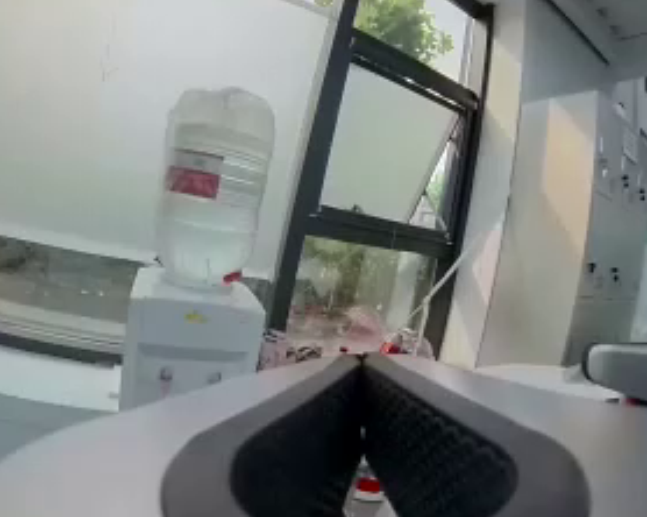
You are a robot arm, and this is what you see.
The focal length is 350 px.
* **distance from camera to point (601, 117):** 1.1m
* **farther item, point (501, 43) vs point (599, 364):** point (501, 43)
* **point (364, 301) z-depth:** 1.8m
* **nearer to lens (point (129, 259) / point (487, 45)):** point (129, 259)
* **point (380, 331) z-depth:** 1.9m
* **point (129, 259) distance from point (487, 45):** 2.1m
